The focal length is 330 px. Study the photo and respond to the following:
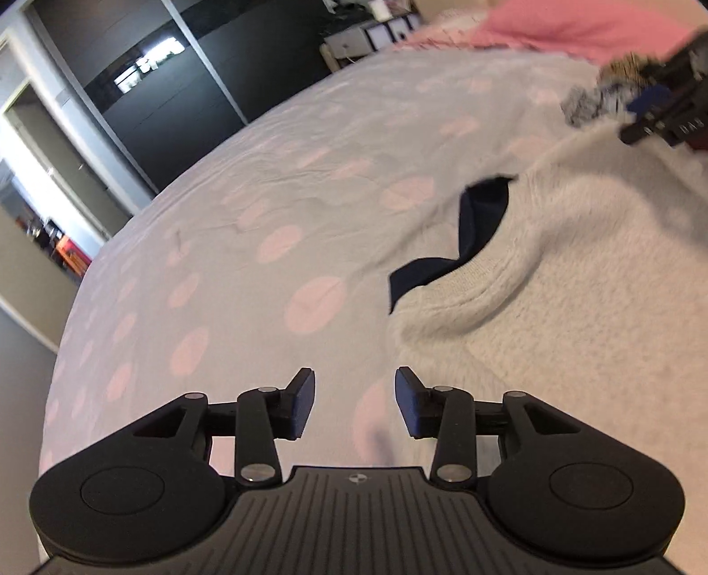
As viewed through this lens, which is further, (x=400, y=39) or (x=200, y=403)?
(x=400, y=39)

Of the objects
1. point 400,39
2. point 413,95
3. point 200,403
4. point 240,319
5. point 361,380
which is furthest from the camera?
point 400,39

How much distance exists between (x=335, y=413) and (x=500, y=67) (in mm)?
738

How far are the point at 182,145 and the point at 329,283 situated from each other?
1.972 m

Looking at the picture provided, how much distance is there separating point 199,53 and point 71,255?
2.378 meters

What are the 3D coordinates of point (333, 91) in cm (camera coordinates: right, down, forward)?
(-6.5, -60.6, 90.7)

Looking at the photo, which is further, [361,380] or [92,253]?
[92,253]

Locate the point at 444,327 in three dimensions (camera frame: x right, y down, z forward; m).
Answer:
(0.050, 0.022, 0.180)

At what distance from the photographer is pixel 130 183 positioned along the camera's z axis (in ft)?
5.377

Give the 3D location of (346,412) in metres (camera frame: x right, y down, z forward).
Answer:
(-0.005, 0.086, 0.220)

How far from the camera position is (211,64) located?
1.545 meters

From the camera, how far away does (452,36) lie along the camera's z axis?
2.687 feet

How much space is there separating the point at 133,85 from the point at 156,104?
0.215 m

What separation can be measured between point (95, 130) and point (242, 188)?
1.657 metres

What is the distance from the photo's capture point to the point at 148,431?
72 mm

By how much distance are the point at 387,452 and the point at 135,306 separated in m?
0.524

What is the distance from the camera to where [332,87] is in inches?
37.63

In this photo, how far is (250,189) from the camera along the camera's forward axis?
58.7 centimetres

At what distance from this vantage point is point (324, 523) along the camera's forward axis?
0.045m

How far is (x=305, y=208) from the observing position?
1.449 ft

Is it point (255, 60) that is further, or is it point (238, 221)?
point (255, 60)

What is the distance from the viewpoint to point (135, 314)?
487 millimetres

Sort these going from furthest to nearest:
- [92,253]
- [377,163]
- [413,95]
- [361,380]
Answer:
[92,253] → [413,95] → [377,163] → [361,380]
